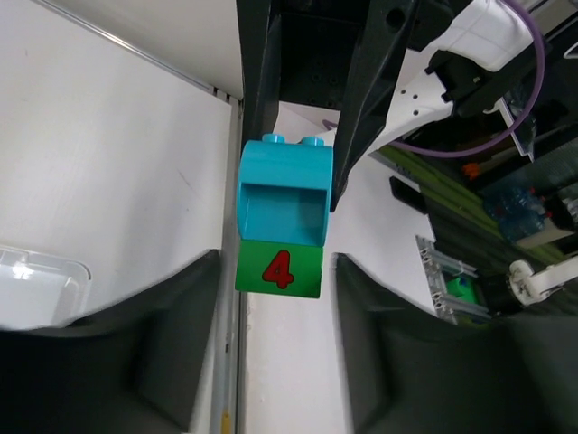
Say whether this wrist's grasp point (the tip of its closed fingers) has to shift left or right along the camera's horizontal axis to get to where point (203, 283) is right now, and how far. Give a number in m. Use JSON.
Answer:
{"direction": "left", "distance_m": 0.021}

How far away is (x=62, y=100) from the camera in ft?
1.602

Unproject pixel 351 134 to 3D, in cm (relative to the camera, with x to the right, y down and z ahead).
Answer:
(2.7, -3.6, 15.0)

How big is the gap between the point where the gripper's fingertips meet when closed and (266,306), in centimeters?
39.8

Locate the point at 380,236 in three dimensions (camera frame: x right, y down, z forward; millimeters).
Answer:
(212, 37, 822)

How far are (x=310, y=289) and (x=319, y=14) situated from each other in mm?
133

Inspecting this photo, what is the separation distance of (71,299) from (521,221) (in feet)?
16.071

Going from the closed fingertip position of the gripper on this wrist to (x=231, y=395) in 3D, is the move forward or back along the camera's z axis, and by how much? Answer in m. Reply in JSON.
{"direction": "forward", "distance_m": 0.292}

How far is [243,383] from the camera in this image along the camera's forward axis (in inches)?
17.83

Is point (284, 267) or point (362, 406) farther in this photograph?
point (284, 267)

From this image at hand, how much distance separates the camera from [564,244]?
14.305ft

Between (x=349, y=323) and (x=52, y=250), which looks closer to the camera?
(x=349, y=323)

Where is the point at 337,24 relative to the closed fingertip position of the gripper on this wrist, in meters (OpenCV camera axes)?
(0.030, -0.114, 0.025)

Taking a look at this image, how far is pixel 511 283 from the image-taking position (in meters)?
0.960

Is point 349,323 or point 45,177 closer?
point 349,323

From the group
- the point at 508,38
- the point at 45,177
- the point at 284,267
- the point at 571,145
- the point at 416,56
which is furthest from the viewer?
the point at 571,145

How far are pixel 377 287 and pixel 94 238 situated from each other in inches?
16.43

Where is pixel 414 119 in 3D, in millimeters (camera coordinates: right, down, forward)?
(172, -137, 484)

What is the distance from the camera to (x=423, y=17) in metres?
0.255

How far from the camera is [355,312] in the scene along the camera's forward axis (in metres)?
0.090

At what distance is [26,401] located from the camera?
43mm

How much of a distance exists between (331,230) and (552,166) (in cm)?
431.9

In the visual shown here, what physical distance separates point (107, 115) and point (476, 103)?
1.705 feet

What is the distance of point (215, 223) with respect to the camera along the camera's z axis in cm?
55.3

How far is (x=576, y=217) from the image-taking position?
393.0cm

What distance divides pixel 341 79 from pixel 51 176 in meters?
0.398

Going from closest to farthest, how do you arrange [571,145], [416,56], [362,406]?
[362,406], [416,56], [571,145]
